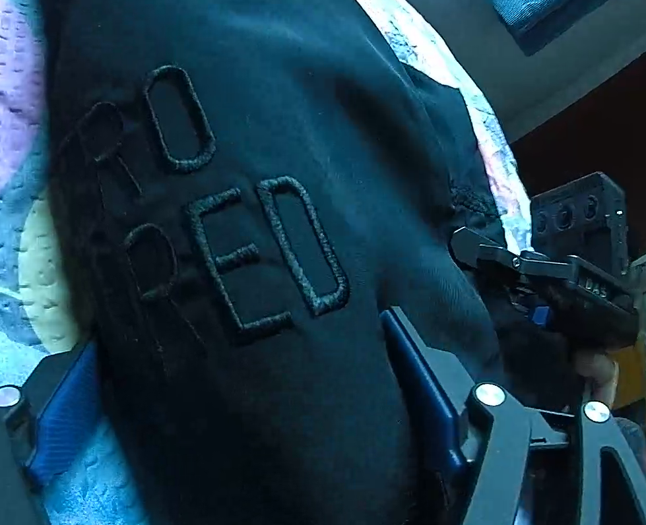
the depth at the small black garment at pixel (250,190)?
approx. 0.090 m
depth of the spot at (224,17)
approx. 0.100 m
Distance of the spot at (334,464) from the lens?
approx. 0.079 m
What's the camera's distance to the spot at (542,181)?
approx. 2.028 m
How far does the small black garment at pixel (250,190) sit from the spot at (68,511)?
approx. 0.100 m
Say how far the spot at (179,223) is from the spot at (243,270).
approx. 0.018 m
